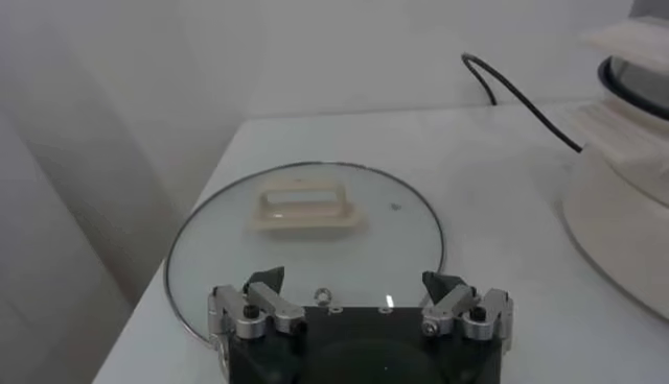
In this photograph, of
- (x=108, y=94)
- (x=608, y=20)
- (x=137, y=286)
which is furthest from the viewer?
(x=137, y=286)

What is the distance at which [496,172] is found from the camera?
433 millimetres

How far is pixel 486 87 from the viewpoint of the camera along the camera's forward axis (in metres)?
0.583

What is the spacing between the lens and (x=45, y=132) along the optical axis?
65.0 cm

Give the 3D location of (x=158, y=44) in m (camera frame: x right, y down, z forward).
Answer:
(-0.288, -0.250, 0.558)

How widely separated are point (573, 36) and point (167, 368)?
69.9 centimetres

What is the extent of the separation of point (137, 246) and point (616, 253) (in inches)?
34.90

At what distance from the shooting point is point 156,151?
0.671m

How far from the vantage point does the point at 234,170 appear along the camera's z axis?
48.9 centimetres

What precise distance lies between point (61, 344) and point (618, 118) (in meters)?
0.748

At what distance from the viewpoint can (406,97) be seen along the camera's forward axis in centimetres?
59.8

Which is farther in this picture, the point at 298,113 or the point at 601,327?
the point at 298,113

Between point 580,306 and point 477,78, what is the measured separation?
0.422m

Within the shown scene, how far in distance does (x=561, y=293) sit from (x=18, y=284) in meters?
0.655

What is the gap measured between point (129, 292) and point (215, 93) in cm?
63.5

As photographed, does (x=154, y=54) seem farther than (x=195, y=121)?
No

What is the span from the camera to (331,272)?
0.315 metres

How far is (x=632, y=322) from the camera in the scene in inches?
10.13

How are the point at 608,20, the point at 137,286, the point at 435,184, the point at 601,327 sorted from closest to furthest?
the point at 601,327 → the point at 435,184 → the point at 608,20 → the point at 137,286

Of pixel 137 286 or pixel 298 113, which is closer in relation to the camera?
pixel 298 113

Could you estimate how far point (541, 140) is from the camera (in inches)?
19.33

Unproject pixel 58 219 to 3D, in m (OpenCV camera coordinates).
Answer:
(-0.441, 0.035, 0.544)

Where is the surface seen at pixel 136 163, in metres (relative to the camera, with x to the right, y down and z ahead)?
(-0.397, -0.069, 0.687)
